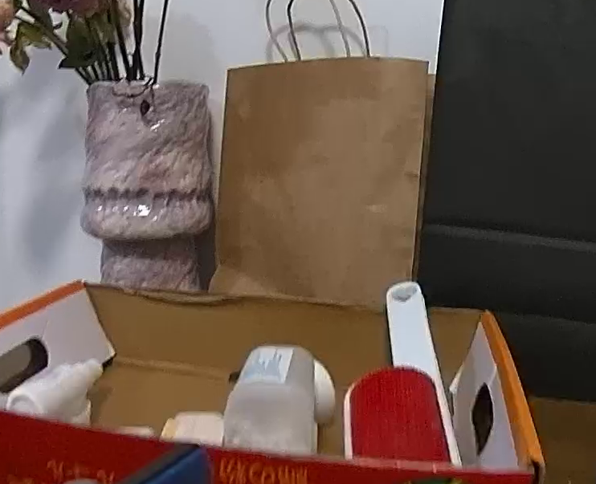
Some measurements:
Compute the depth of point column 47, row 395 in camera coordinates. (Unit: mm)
It's roughly 325 mm from the lens.
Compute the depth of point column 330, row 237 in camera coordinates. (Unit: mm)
It's roughly 521 mm from the lens.
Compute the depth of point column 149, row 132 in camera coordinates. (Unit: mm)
It's roughly 530 mm from the lens.
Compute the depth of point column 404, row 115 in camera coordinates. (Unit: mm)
It's roughly 505 mm from the lens.
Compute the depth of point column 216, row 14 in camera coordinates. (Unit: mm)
It's roughly 618 mm from the lens.
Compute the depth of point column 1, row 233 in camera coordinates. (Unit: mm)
It's roughly 780 mm from the lens.
